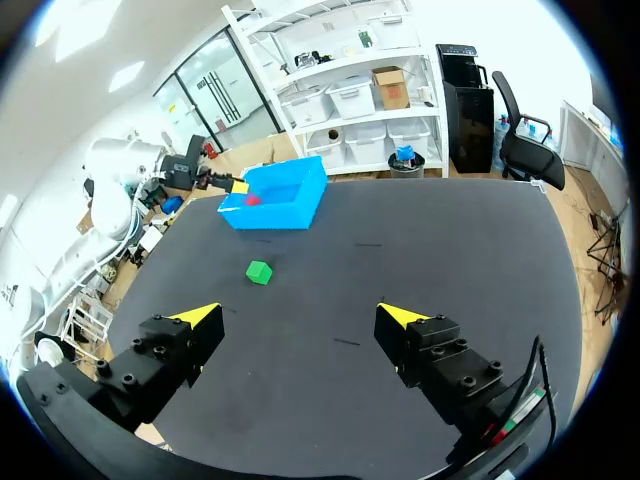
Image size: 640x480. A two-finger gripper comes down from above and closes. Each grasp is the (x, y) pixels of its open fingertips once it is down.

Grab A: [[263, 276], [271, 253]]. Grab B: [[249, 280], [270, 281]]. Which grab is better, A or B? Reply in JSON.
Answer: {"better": "B", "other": "finger_hits_object"}

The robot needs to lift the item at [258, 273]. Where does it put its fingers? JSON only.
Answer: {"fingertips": [[251, 288], [266, 261]]}

